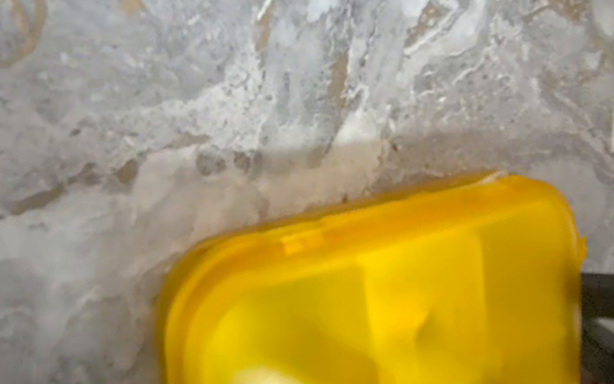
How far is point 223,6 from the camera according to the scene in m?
0.093

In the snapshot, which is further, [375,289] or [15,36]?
[375,289]

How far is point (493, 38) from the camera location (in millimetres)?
129

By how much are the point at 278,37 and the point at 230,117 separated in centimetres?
1.8

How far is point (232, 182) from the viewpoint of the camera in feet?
0.329

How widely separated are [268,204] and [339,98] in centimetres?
2.6

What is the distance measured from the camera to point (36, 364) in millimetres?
88

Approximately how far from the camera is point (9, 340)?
8.5 centimetres

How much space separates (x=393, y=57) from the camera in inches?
4.51

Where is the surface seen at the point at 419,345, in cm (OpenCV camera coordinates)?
(2.1, 2.7, 10.4)

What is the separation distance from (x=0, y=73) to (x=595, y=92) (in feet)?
0.498

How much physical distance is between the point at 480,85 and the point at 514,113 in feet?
0.048

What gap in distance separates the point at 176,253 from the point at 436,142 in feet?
0.214

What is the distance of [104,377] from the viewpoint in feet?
0.311

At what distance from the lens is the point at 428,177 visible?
0.413ft

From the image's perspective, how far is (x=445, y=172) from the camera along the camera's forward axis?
12.9 centimetres

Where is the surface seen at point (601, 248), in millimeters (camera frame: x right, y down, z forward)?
(90, 15, 167)

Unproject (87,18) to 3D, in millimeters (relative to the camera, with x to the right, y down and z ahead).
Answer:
(-36, -27, 82)
